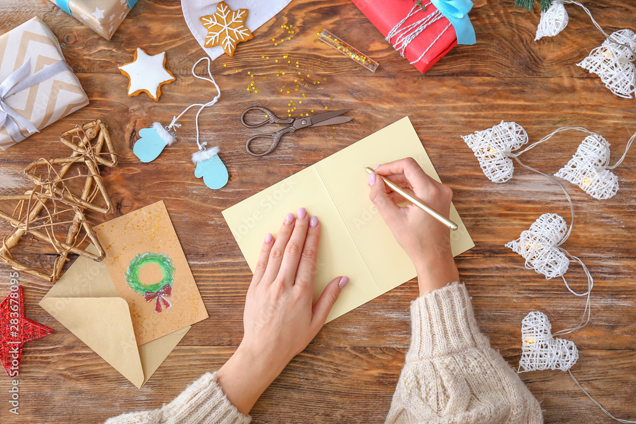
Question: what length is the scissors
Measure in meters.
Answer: 0.140m

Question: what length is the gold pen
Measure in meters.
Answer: 0.130m

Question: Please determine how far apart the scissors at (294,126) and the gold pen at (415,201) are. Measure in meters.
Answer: 0.180m

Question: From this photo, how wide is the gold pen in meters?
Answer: 0.008m

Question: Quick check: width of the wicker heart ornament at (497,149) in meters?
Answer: 0.071m

